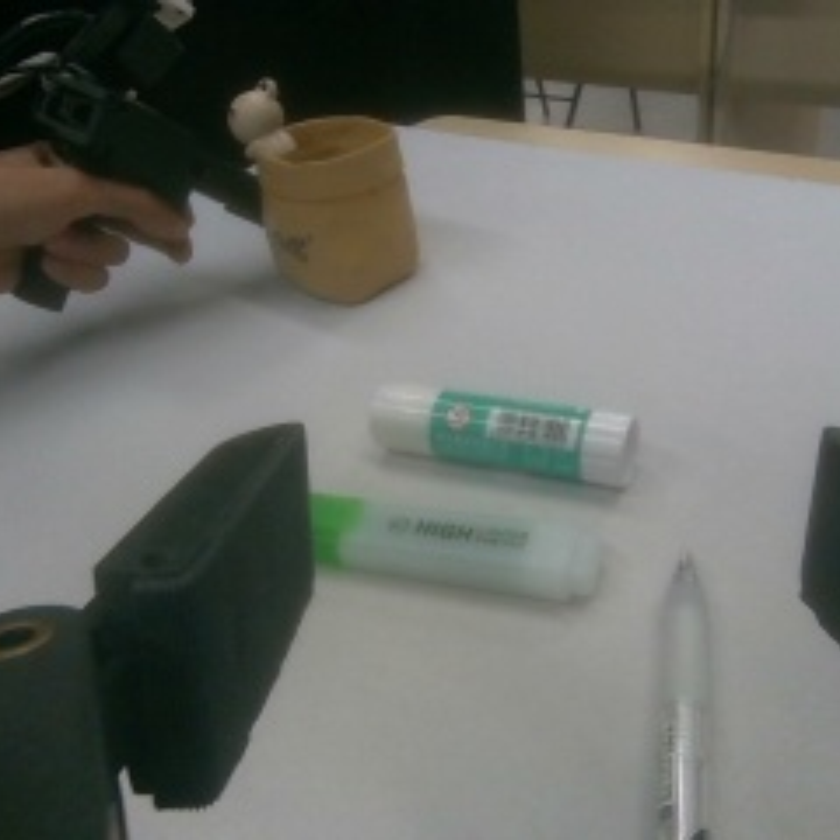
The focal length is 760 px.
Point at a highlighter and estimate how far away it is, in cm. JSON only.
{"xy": [509, 554], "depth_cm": 22.8}
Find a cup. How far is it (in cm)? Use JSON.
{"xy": [337, 204], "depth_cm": 37.2}
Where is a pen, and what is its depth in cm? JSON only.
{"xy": [684, 621], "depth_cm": 20.7}
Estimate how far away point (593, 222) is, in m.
0.449
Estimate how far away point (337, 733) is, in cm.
20.4
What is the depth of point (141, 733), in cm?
6.7
